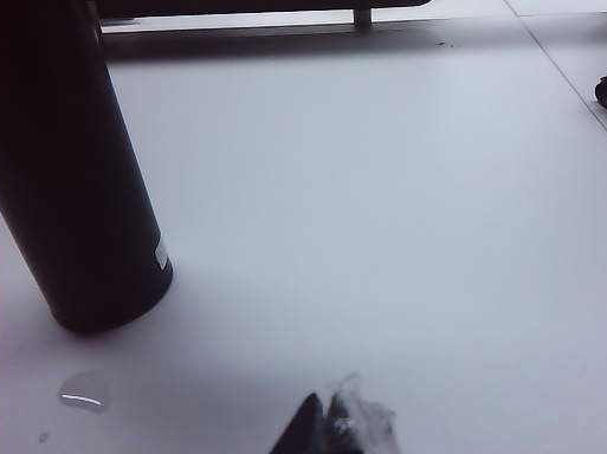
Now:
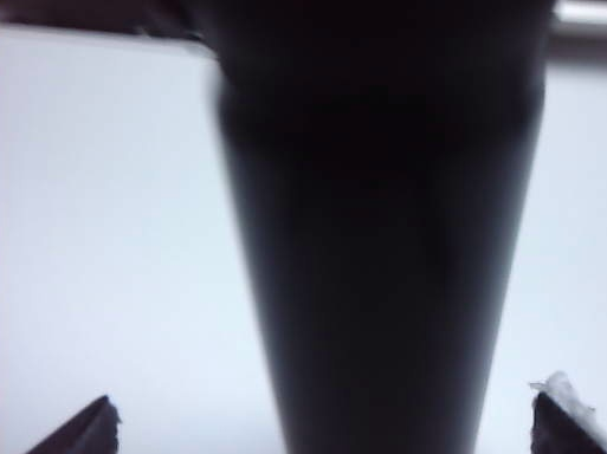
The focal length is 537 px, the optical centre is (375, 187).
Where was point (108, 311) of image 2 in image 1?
out of view
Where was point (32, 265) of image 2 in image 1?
out of view
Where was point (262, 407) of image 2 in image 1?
[23, 274]
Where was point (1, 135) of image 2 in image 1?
out of view
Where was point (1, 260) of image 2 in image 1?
out of view
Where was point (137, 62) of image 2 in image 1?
out of view
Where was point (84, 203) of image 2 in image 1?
out of view
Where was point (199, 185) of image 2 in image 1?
out of view
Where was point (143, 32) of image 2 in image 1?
out of view
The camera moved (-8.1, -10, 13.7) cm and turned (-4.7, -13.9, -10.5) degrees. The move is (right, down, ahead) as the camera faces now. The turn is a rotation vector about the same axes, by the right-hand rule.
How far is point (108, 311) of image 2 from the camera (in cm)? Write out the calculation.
Match in image 1: out of view, so can't triangulate
Estimated depth ~ 26.9 cm
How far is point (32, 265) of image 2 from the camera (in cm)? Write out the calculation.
Match in image 1: out of view, so can't triangulate
Estimated depth ~ 29.7 cm
